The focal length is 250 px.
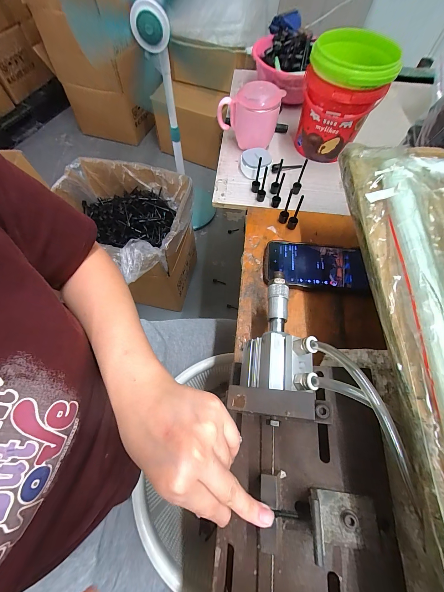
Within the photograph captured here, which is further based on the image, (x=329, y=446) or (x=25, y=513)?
(x=329, y=446)

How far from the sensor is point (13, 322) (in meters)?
0.16

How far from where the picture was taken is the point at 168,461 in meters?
0.16

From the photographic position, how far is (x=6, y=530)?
0.16m

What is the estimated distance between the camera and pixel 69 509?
233 mm

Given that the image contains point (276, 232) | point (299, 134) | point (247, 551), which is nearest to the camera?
point (247, 551)

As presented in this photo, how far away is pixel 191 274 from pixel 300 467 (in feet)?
3.34

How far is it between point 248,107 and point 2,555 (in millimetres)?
587

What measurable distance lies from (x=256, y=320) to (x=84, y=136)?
1968 millimetres

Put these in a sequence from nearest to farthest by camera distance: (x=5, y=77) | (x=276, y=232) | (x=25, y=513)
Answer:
(x=25, y=513) < (x=276, y=232) < (x=5, y=77)

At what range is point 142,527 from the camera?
1.244 ft

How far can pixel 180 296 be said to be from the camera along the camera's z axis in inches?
40.31

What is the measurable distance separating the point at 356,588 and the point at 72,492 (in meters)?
0.25

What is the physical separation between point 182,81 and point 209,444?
5.755ft

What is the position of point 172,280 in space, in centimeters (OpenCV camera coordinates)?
(-17.3, -5.6, 86.7)

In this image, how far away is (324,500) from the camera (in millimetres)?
213

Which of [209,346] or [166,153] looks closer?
[209,346]

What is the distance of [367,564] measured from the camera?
192mm

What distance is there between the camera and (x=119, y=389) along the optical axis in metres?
0.20

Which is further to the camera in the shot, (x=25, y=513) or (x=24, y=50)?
(x=24, y=50)

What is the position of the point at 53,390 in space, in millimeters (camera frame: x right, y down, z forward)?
(-125, 70, 184)

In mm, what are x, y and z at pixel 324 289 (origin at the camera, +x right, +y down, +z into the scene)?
(146, -10, 353)
